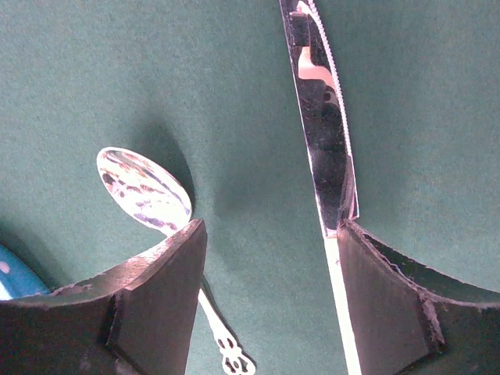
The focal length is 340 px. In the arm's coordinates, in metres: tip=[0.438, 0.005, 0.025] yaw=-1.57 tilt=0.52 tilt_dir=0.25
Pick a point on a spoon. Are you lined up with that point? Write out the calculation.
Spoon: at (146, 191)
Going straight down, the gripper lands at: (274, 215)
Offset right in the image ≈ -0.054 m
Offset up in the image ≈ 0.016 m
Image right, in the arm's axes = (cos(yaw), sin(yaw)) = (cos(-1.57), sin(-1.57)) = (0.001, -1.000)
Image up, in the arm's axes = (-sin(yaw), cos(yaw)) = (1.000, 0.001)
Move = offset right × image right + offset up × image up = -0.054 × (0.001, -1.000) + 0.016 × (1.000, 0.001) = (0.016, 0.054) m
New position = tip + move = (0.438, 0.005) + (0.016, 0.054) = (0.454, 0.059) m
Length of the move = √(0.016² + 0.054²) = 0.056 m
Lined up (within 0.02 m)? 0.056 ≥ 0.02, so no
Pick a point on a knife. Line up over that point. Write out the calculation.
Knife: at (312, 62)
Going straight down, the gripper lands at: (274, 215)
Offset right in the image ≈ 0.015 m
Offset up in the image ≈ 0.068 m
Image right, in the arm's axes = (cos(yaw), sin(yaw)) = (cos(-1.57), sin(-1.57)) = (0.001, -1.000)
Image up, in the arm's axes = (-sin(yaw), cos(yaw)) = (1.000, 0.001)
Move = offset right × image right + offset up × image up = 0.015 × (0.001, -1.000) + 0.068 × (1.000, 0.001) = (0.068, -0.015) m
New position = tip + move = (0.438, 0.005) + (0.068, -0.015) = (0.506, -0.010) m
Length of the move = √(0.068² + (-0.015)²) = 0.070 m
Already lined up (within 0.02 m)? 0.070 ≥ 0.02, so no
